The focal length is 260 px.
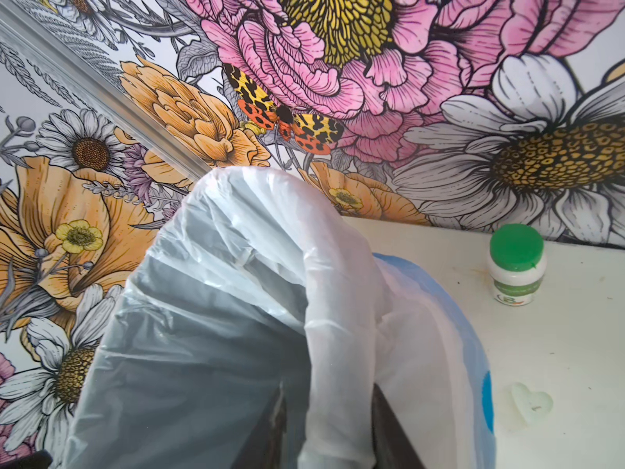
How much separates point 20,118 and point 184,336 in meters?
0.464

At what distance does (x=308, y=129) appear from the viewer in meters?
0.349

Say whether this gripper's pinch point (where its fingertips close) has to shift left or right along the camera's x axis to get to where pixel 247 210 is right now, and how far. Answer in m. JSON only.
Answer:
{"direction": "left", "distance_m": 0.048}

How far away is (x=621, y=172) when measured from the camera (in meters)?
0.210

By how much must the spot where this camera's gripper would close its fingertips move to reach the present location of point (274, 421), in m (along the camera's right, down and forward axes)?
(-0.016, -0.005, -0.020)

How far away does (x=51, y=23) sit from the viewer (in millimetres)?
402

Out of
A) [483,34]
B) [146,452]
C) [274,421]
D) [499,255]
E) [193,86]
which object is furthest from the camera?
[193,86]

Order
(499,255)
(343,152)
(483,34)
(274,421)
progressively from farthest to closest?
(343,152), (499,255), (483,34), (274,421)

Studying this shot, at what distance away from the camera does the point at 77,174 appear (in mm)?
490

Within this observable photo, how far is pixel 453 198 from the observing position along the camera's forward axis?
0.335m

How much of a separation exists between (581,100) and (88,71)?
0.649 metres

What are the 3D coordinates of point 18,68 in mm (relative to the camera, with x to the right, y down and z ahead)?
(-443, -233, 429)

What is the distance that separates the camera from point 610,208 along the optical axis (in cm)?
24.3

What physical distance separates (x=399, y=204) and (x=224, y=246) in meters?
0.281

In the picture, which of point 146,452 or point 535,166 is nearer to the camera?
point 146,452

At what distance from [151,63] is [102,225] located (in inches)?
12.10

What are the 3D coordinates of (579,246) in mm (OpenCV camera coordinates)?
(308, 12, 286)

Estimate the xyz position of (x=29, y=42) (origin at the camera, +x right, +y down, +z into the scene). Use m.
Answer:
(-0.422, -0.267, 0.426)

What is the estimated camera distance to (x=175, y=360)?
23.2cm

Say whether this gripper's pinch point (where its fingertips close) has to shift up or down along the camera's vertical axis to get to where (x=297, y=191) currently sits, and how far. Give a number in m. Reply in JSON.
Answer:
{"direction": "up", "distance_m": 0.075}

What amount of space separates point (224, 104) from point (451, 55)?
0.298 m

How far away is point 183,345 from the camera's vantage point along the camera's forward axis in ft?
0.776

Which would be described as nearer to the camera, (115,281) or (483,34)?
(483,34)

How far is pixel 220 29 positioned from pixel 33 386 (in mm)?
622

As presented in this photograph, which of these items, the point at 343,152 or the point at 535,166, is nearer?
the point at 535,166

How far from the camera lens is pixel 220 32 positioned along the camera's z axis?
278 millimetres

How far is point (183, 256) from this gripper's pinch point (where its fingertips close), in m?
0.190
